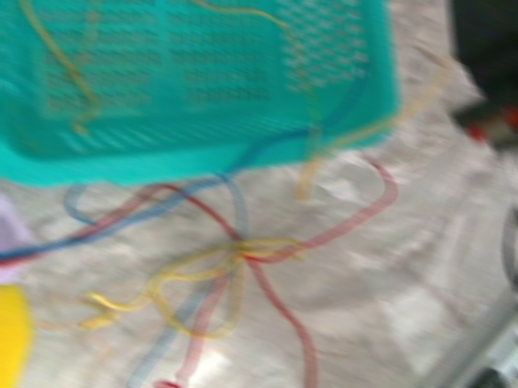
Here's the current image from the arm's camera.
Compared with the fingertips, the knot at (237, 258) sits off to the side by 1.1 in to the left.
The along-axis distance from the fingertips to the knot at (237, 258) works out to 9.3 in.
